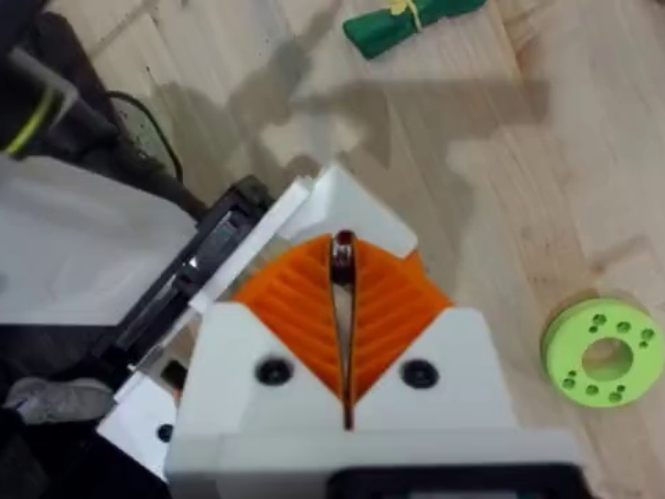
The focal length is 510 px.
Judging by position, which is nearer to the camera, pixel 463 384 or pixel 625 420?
pixel 463 384

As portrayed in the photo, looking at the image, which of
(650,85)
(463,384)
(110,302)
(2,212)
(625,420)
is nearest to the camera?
(463,384)

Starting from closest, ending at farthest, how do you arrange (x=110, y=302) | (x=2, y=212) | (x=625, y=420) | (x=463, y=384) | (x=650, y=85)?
(x=463, y=384), (x=2, y=212), (x=110, y=302), (x=650, y=85), (x=625, y=420)

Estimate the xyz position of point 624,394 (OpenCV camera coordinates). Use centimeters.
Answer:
(28.8, 14.3, 50.2)

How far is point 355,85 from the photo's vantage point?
1.400 feet

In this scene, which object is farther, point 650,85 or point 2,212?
point 650,85

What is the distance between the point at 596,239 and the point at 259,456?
1.487 ft

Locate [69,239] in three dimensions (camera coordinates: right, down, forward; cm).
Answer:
(-9.8, -0.4, 18.9)

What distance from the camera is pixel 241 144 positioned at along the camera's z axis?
0.447 m

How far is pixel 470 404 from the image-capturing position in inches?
4.29

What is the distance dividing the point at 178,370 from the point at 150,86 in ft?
0.913

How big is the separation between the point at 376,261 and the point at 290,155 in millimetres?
304

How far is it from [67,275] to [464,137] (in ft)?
1.122

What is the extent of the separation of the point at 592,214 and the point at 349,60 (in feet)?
0.846

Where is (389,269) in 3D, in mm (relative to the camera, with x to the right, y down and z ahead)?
(18, 6, 155)

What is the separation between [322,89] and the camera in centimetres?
42.9

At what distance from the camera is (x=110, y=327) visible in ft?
0.791

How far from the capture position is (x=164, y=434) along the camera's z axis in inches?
10.12

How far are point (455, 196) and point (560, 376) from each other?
21.0cm

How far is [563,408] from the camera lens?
0.531 meters

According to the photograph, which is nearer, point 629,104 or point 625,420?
point 629,104

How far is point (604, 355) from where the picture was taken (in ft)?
1.669

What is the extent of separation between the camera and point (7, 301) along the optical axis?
187 millimetres
